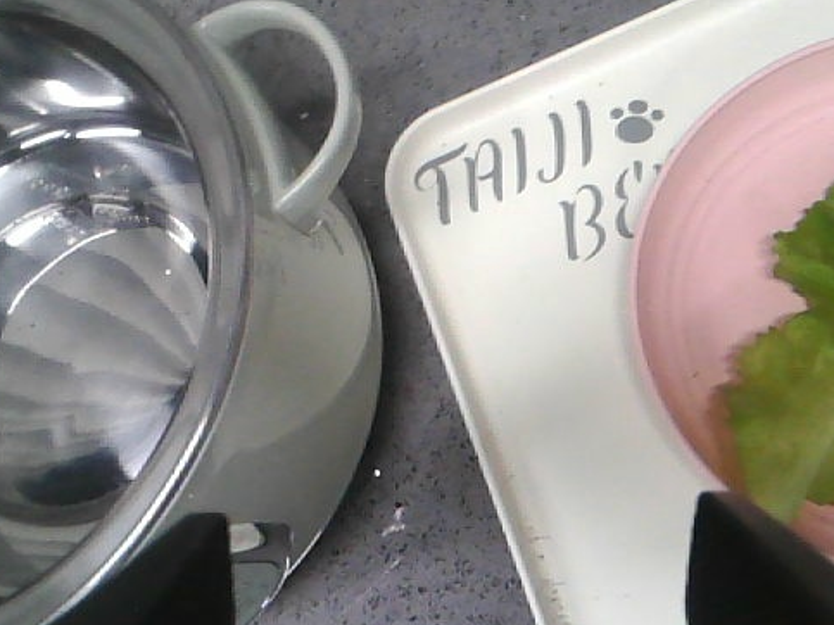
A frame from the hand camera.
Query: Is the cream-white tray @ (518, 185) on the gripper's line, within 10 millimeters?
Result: Nope.
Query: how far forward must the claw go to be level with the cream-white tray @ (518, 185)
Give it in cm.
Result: 24.7
